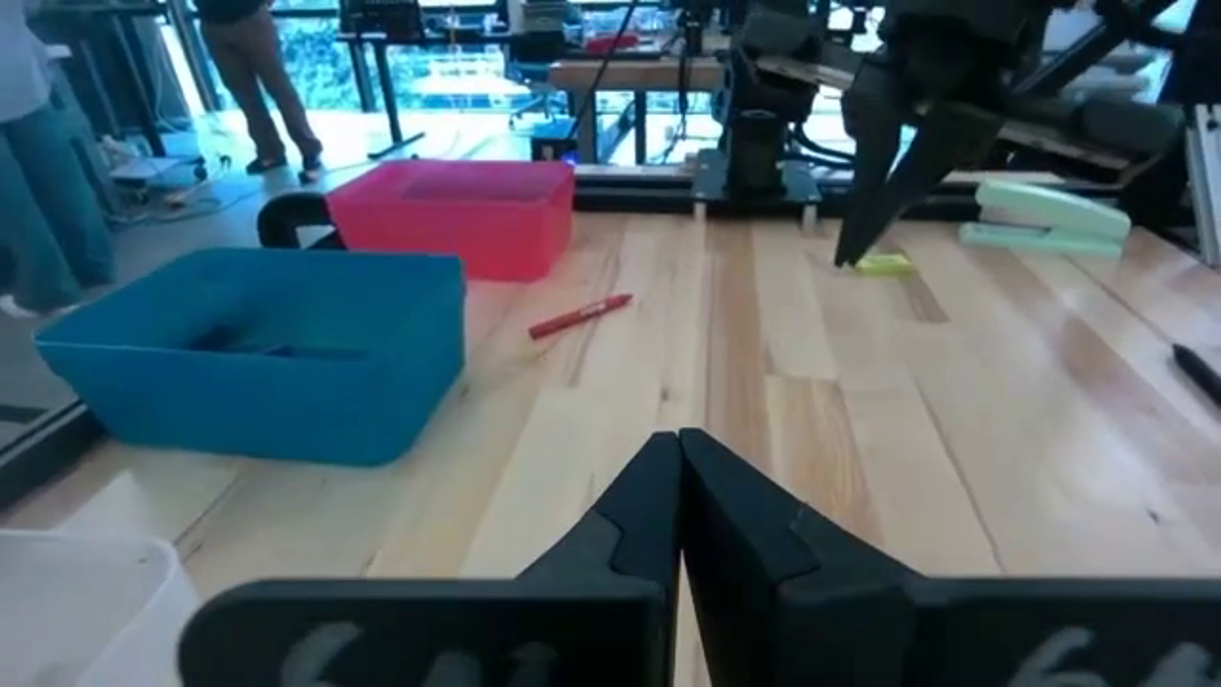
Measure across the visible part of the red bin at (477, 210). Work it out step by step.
Real size ≈ 19.4 cm
Opposite edges: (332, 216), (570, 223)
Size in pixels = √((570 − 332)² + (223 − 216)²) = 238 px
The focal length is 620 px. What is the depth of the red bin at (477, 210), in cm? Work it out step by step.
Depth = focal length × real size / size in pixels = 620 × 19.4 / 238 = 50.5 cm
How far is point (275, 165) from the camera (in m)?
3.499
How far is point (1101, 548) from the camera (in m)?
0.256
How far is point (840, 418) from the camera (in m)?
0.336
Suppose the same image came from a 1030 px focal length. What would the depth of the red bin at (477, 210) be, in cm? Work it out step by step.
Depth = focal length × real size / size in pixels = 1030 × 19.4 / 238 = 84.0 cm
